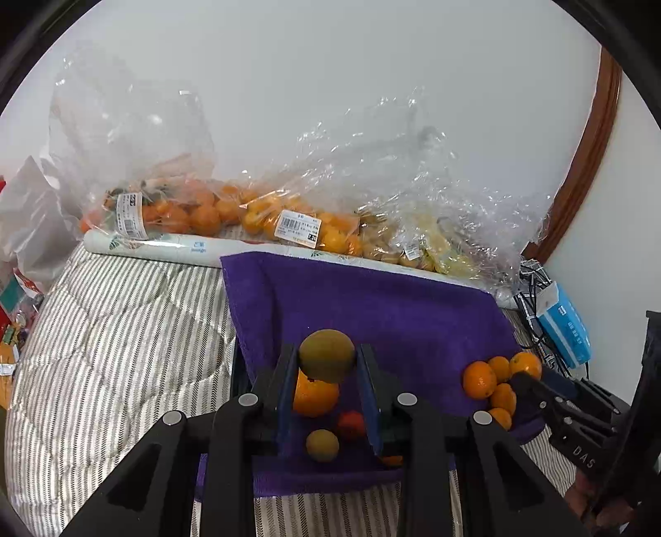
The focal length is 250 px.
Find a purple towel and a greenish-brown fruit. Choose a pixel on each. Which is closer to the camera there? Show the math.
Purple towel: pixel (425, 329), depth ≈ 28.0 cm
Greenish-brown fruit: pixel (326, 353), depth ≈ 11.2 cm
Compare the depths: 11.2 < 28.0
Closer to the camera: greenish-brown fruit
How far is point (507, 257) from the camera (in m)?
0.310
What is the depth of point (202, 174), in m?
0.295
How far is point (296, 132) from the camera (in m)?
0.294
